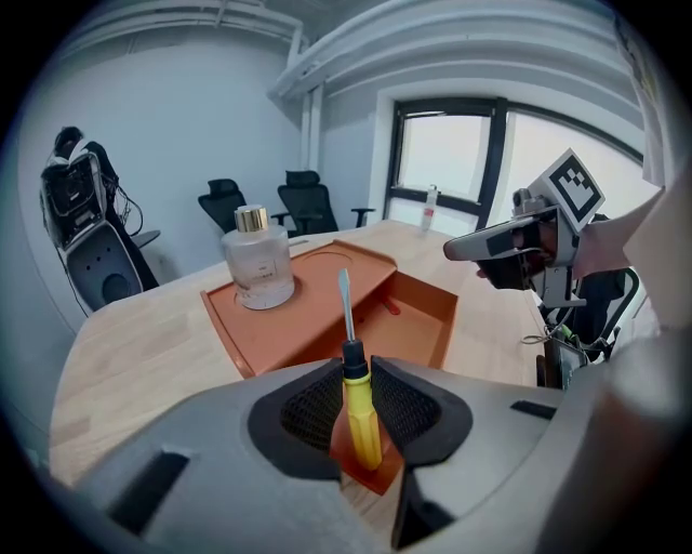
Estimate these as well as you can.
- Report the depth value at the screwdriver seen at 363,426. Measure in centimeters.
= 9.3
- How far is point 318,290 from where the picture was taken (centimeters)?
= 19.3
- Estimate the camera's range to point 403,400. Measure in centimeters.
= 7.1
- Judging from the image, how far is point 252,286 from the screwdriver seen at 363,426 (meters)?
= 0.149
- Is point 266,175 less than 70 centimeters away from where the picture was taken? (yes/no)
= No.
